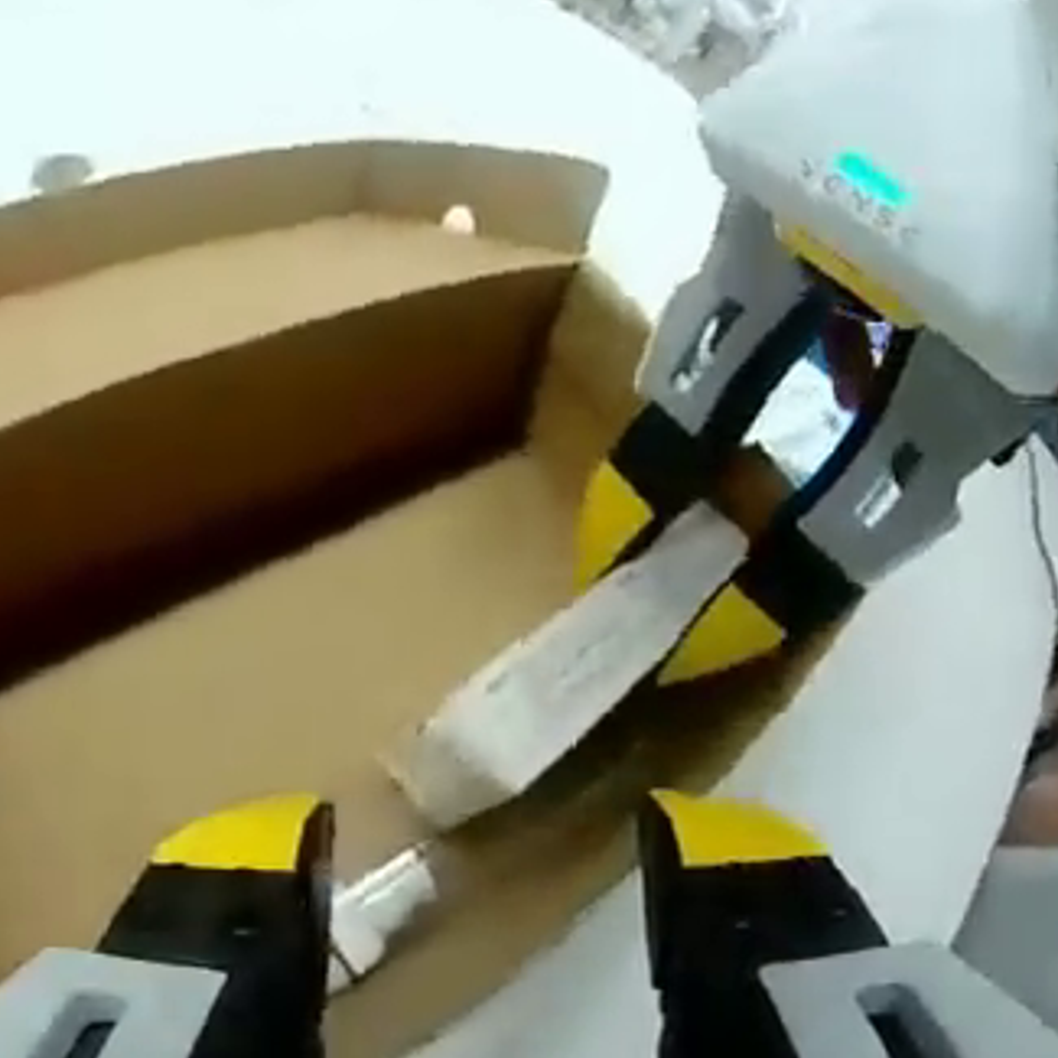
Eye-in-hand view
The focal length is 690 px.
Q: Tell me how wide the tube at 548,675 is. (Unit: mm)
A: Around 27 millimetres.
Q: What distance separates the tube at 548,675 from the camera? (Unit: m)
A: Around 0.160 metres.
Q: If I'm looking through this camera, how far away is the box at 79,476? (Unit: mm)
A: Around 159 millimetres.
